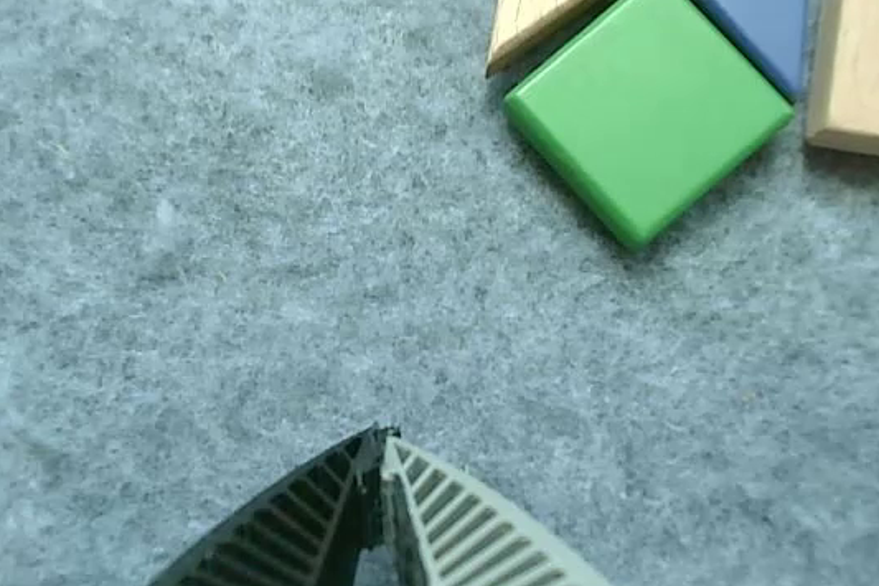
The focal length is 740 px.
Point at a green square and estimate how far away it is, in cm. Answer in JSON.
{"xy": [643, 113], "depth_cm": 12.7}
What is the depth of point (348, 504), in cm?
11.0
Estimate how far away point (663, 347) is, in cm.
13.2
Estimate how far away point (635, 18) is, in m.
0.128
